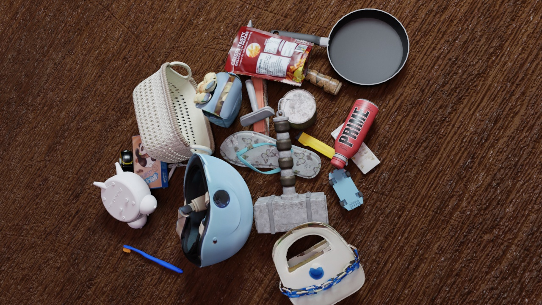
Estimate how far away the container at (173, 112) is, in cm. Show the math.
Opposite edges: (161, 65), (184, 161)
Actual size: about 25.3 cm
Size in pixels = sqrt((184 - 161)^2 + (161 - 65)^2) = 99 px
Focal length: about 390 px
Depth = focal length * actual size / size in pixels = 390 * 25.3 / 99 = 99.7 cm
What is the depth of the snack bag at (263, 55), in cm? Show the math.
Opposite edges: (228, 50), (306, 69)
Actual size: about 20.3 cm
Size in pixels = sqrt((306 - 228)^2 + (69 - 50)^2) = 80 px
Depth = focal length * actual size / size in pixels = 390 * 20.3 / 80 = 99.0 cm
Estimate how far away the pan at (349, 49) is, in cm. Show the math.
Opposite edges: (270, 31), (408, 54)
Actual size: about 36.3 cm
Size in pixels = sqrt((408 - 270)^2 + (54 - 31)^2) = 140 px
Depth = focal length * actual size / size in pixels = 390 * 36.3 / 140 = 101.1 cm
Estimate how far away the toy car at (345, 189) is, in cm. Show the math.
Opposite edges: (335, 169), (355, 207)
Actual size: about 11.0 cm
Size in pixels = sqrt((355 - 335)^2 + (207 - 169)^2) = 43 px
Depth = focal length * actual size / size in pixels = 390 * 11.0 / 43 = 99.8 cm
